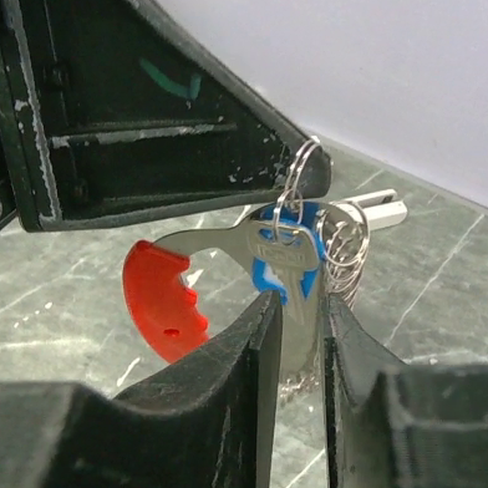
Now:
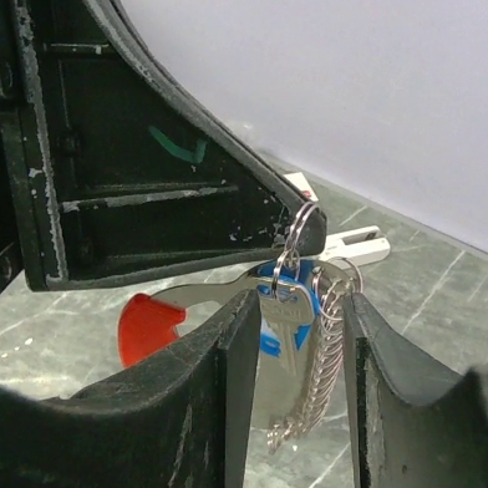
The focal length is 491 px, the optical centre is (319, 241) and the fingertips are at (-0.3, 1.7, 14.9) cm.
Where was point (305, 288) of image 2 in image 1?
[309, 231]
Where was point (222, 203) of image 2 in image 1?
[219, 141]
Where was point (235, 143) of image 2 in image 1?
[232, 78]
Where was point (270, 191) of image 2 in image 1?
[270, 129]
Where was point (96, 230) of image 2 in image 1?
[90, 170]
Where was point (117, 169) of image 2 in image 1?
[109, 105]
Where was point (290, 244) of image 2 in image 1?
[291, 184]
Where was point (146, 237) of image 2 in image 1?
[140, 178]
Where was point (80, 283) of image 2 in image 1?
[74, 222]
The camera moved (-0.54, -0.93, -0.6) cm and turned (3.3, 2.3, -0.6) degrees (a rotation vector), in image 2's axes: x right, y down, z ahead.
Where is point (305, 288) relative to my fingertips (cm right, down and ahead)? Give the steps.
Same point in image 1: (309, 231)
Lens distortion: small
Corrected for the turn = (309, 231) rotated by (-3.3, -2.3, 0.6) degrees = (289, 259)
Parallax in y = 259 − 288 = -29 px
Pixels from centre = 259 − 241 = 18 px
Depth = (focal length × move down − pixels from centre × move ahead) ÷ parallax = (491 × (-0.93) − 18 × (-0.6)) ÷ (-29) = (-456.63 − (-10.8)) ÷ (-29) = -445.83 ÷ (-29) = 15.4 cm
Right of the camera = (x − centre x) × depth ÷ focal length = (305 − 319) × 15.4 ÷ 491 = -0.4 cm
Down from the camera = (y − centre y) × depth ÷ focal length = (288 − 241) × 15.4 ÷ 491 = 1.5 cm
From the fingertips = (right, down, depth) − fingertips = (-0.4, 1.5, 15.4) − (-0.3, 1.7, 14.9) = (-0.1, -0.2, 0.5) cm
Between the fingers? yes
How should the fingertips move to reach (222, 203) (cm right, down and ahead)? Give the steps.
Same point in image 1: (219, 141)
Lens distortion: small
Corrected for the turn = (219, 141) rotated by (-3.3, -2.3, 0.6) degrees = (200, 168)
Parallax in y = 168 − 203 = -35 px
Pixels from centre = 168 − 241 = -73 px
Depth = (focal length × move down − pixels from centre × move ahead) ÷ parallax = (491 × (-0.93) − (-73) × (-0.6)) ÷ (-35) = (-456.63 − 43.8) ÷ (-35) = -500.43 ÷ (-35) = 14.3 cm
Right of the camera = (x − centre x) × depth ÷ focal length = (222 − 319) × 14.3 ÷ 491 = -2.8 cm
Down from the camera = (y − centre y) × depth ÷ focal length = (203 − 241) × 14.3 ÷ 491 = -1.1 cm
From the fingertips = (right, down, depth) − fingertips = (-2.8, -1.1, 14.3) − (-0.3, 1.7, 14.9) = (-2.5, -2.8, -0.6) cm
Between the fingers? no
